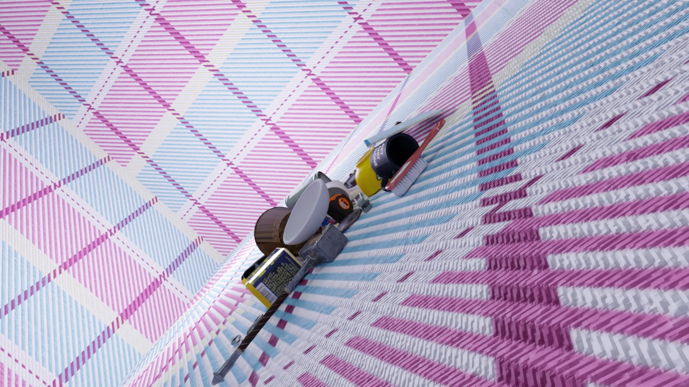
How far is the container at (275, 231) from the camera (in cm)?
115.2
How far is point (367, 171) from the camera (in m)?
1.02
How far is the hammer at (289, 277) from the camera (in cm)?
85.0
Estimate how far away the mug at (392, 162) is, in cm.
93.5
